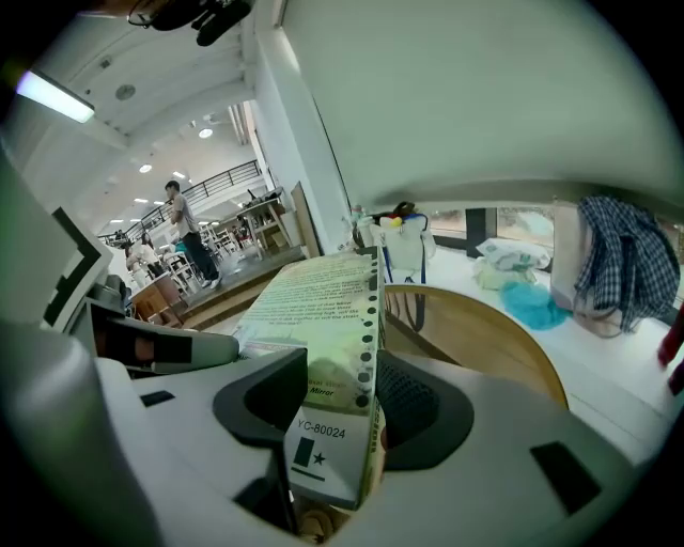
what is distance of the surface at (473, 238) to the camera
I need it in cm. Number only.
47.0

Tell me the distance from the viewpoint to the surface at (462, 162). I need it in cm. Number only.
36.4

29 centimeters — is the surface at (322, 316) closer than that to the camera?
yes

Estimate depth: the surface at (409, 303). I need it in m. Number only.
0.549

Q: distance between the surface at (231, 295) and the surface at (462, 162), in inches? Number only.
91.7

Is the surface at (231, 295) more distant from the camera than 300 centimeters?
no

